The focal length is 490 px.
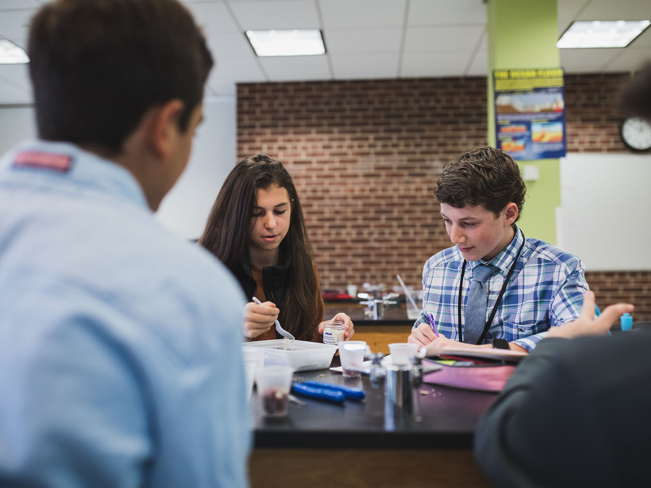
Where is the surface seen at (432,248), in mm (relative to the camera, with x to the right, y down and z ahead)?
(1082, 48, 4988)

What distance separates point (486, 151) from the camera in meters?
1.66

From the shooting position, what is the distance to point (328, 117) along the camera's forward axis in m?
5.04

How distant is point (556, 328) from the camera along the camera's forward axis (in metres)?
1.17

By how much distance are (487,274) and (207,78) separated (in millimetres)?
1240

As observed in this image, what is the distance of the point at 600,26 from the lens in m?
3.95

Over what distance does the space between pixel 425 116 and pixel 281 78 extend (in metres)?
1.51

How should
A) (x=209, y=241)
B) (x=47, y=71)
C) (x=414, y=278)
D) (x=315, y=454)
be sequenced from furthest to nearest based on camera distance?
1. (x=414, y=278)
2. (x=209, y=241)
3. (x=315, y=454)
4. (x=47, y=71)

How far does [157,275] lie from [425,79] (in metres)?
4.96

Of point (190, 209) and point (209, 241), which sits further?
point (190, 209)

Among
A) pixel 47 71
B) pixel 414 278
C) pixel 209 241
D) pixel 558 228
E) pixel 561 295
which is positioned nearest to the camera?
pixel 47 71

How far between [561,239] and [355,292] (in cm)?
171

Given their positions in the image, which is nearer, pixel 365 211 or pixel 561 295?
pixel 561 295

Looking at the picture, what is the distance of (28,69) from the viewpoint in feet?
1.97

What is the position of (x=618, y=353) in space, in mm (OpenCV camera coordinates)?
(390, 146, 660)

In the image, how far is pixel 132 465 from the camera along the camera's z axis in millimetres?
457

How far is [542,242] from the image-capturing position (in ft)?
5.55

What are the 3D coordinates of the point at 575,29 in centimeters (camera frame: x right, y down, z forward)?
(202, -173, 399)

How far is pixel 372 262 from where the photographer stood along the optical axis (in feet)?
16.4

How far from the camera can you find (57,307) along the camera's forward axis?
1.40ft

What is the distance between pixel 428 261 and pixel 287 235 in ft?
1.88

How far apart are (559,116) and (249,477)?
3101 millimetres
